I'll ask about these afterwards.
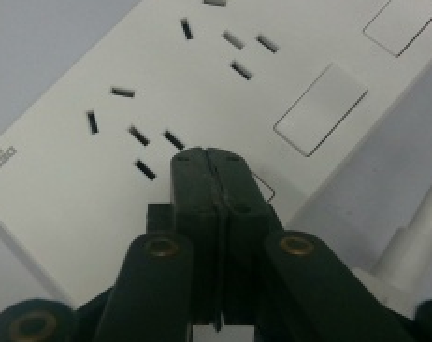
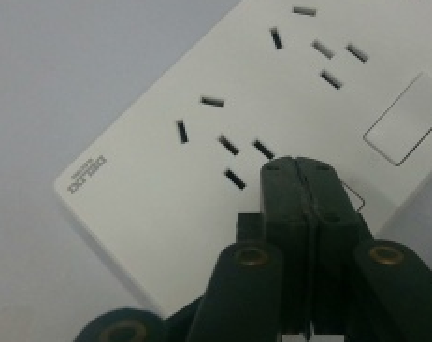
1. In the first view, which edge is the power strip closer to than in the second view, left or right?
left
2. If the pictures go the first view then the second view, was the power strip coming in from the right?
no
